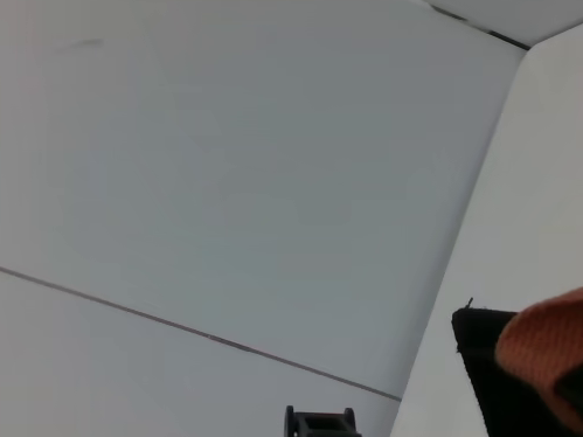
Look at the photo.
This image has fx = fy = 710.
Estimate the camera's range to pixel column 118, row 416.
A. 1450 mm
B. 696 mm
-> B
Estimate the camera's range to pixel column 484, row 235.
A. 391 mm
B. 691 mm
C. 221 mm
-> B
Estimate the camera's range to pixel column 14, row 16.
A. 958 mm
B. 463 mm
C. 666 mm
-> C
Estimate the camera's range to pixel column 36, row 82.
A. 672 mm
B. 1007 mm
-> A
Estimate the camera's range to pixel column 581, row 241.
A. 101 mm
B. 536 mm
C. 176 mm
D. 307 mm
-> B
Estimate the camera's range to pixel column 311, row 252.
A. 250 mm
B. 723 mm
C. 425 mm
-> B
